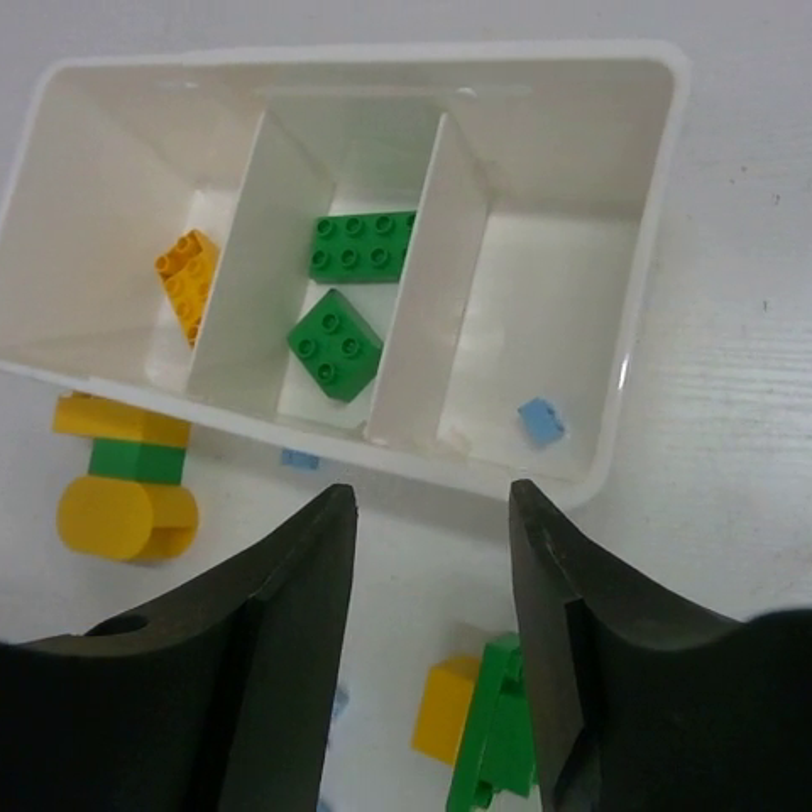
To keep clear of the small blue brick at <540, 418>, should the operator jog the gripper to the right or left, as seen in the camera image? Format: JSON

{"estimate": "left"}

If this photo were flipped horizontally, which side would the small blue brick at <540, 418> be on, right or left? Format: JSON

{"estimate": "left"}

